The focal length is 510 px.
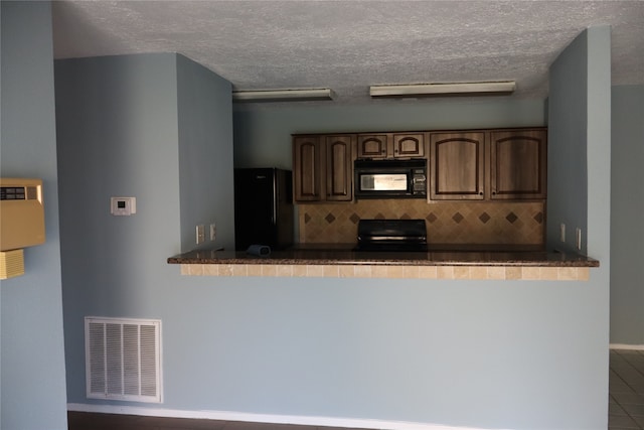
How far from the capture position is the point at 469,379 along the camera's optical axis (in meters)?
3.02

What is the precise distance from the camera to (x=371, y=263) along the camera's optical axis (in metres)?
3.04

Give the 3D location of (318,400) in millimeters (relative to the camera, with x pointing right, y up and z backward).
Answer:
(-22, -1140, -3162)

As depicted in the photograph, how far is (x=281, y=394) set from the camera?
3.20m

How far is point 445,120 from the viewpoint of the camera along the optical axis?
5.17m

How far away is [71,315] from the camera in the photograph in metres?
3.46

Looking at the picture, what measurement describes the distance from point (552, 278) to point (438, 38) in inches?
60.0

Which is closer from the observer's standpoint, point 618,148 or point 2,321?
point 2,321

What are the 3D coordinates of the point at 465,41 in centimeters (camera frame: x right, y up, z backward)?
(86, 103, -307)

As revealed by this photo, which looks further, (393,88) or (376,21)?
(393,88)

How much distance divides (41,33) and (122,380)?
2.17 m

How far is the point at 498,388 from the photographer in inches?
118

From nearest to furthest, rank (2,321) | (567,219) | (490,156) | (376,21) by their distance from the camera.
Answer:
(2,321), (376,21), (567,219), (490,156)

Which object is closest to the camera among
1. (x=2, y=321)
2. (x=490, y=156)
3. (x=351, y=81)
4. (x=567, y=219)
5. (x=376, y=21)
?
(x=2, y=321)

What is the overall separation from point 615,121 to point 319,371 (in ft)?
11.2

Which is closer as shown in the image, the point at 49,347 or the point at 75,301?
the point at 49,347

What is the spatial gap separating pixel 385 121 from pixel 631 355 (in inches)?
121

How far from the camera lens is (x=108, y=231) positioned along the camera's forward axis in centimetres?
341

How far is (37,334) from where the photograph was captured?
7.36 ft

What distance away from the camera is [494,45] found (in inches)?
124

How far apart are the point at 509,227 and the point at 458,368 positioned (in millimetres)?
2578

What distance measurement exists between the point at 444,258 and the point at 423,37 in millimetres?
1298

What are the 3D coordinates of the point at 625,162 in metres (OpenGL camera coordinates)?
(2.67, 0.46, -4.52)
